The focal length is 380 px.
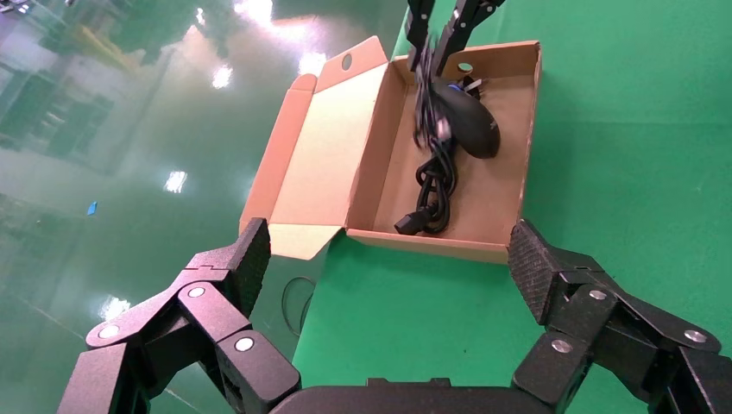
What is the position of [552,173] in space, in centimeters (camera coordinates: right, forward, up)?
(19.8, 39.9, 4.0)

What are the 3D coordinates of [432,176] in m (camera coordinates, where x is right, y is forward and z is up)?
(0.076, 0.434, 0.041)

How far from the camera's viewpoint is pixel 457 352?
0.384 m

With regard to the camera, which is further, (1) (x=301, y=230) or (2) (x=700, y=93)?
(1) (x=301, y=230)

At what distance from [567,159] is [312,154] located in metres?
0.330

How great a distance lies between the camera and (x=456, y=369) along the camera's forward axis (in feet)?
1.245

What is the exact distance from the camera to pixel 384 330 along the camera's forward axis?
0.425 meters

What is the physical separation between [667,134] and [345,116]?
37.5 centimetres

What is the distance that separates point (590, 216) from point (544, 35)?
0.775 ft

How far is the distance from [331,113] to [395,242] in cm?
24.8

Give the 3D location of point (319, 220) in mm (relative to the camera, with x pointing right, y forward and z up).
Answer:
(-62, 497, -12)

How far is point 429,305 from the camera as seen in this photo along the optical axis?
0.412m

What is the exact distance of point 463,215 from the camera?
0.425 m

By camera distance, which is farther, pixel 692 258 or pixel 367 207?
pixel 367 207

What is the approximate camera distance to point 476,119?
0.373 m

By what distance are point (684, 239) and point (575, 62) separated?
22.3 cm

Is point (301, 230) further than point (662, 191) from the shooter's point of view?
Yes

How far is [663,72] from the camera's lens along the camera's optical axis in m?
0.383

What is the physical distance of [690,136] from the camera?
0.354m

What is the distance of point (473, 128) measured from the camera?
37.7 centimetres

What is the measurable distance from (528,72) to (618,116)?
0.362 feet
